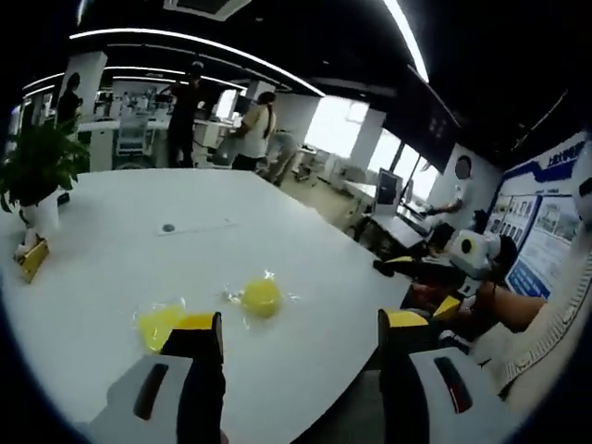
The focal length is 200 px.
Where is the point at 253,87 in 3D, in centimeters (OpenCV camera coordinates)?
(-153.5, -450.8, 530.3)

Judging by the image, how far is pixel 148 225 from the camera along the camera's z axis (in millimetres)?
462

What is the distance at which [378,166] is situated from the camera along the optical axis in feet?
14.70

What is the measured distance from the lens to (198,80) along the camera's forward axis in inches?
71.66

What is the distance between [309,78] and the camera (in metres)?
4.16

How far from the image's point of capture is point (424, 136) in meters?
0.76

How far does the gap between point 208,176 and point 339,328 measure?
957 millimetres

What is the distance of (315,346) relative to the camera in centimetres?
34.7

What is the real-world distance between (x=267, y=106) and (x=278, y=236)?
1.85 m

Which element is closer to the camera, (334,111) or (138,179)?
(138,179)

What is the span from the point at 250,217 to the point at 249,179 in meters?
0.48

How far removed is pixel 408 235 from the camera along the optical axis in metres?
0.91

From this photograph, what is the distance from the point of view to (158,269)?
14.08 inches

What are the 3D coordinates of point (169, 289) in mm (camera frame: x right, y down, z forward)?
(-277, 143, 332)

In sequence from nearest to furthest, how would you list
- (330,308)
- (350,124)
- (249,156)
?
(330,308), (249,156), (350,124)

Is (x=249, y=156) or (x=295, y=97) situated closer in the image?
(x=249, y=156)

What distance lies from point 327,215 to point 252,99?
259.1 cm

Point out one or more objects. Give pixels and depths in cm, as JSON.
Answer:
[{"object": "table", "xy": [277, 251], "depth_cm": 60.8}]
